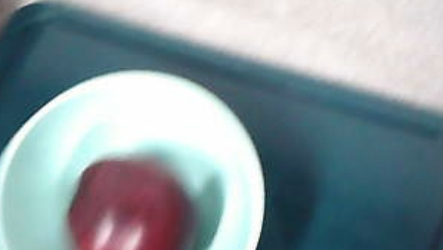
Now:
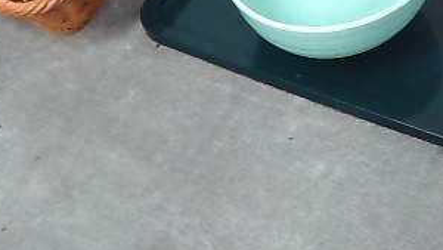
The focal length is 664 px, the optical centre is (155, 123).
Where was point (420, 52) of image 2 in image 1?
out of view
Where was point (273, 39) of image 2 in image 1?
out of view
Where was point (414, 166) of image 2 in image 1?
out of view
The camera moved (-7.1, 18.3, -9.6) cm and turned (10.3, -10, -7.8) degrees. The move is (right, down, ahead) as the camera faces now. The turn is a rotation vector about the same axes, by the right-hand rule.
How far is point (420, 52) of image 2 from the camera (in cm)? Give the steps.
In image 1: out of view, so can't triangulate
Depth ~ 38.2 cm
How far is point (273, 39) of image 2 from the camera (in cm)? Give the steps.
In image 1: out of view, so can't triangulate
Depth ~ 37.0 cm
